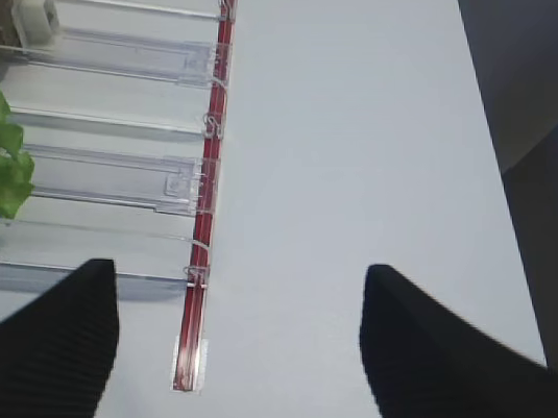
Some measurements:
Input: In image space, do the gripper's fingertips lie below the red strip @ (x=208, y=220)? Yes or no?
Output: yes
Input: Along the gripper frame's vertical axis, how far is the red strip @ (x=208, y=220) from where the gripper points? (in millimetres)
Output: down: 68
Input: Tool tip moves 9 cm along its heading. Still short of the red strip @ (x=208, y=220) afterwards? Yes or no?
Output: yes
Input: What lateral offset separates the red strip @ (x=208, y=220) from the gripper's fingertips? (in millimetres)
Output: left: 22
